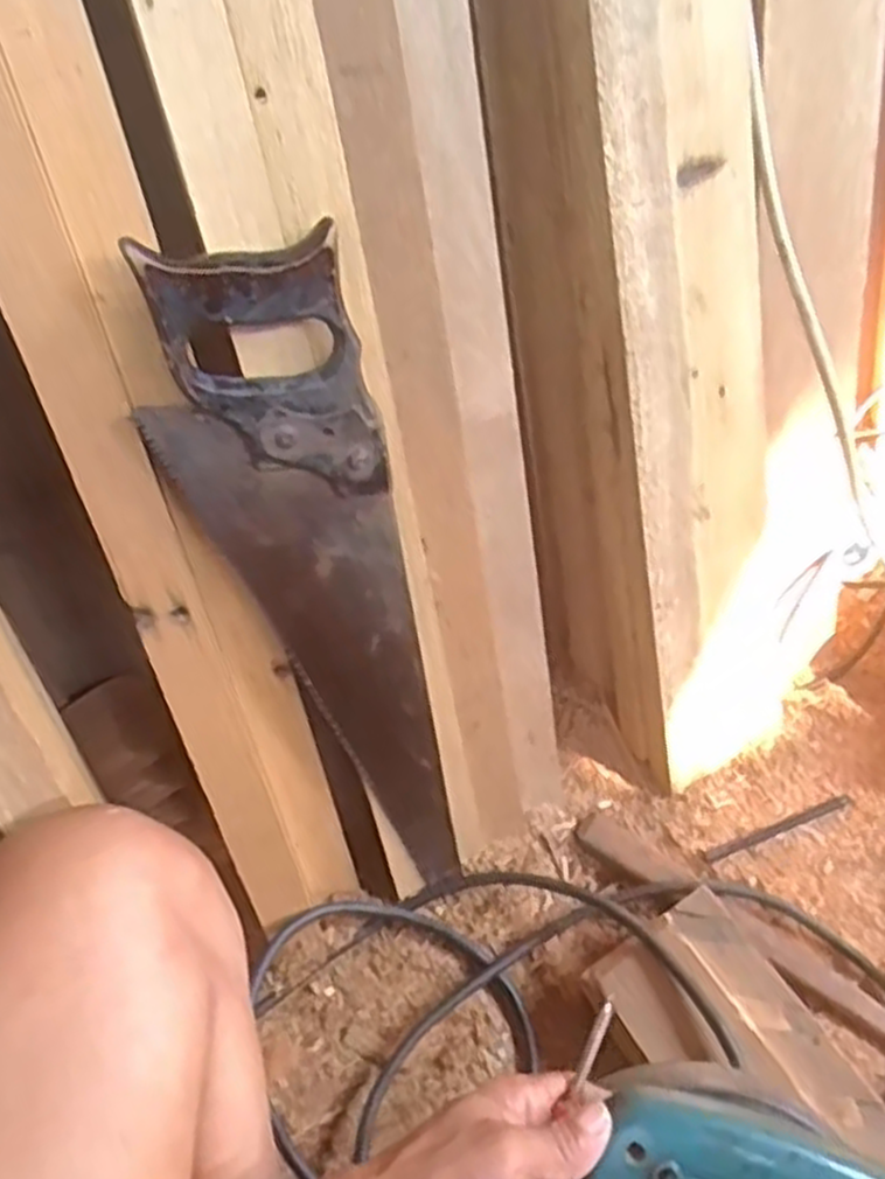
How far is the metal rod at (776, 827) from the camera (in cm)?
72.8
